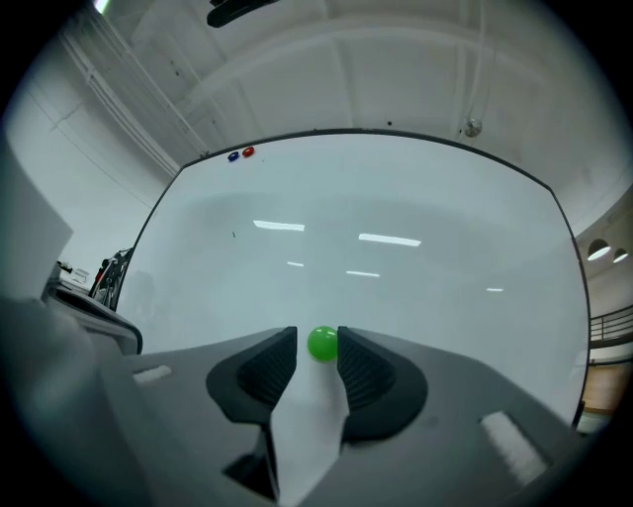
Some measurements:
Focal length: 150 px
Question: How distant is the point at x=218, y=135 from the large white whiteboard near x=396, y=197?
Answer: 313.9 centimeters

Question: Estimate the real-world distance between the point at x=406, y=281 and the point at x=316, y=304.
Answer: 9.0 centimeters

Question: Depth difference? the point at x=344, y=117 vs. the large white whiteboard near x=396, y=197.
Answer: 140.2 centimeters

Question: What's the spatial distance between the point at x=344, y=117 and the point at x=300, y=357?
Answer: 240.8 centimeters

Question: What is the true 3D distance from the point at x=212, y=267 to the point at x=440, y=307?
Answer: 26.8 centimeters

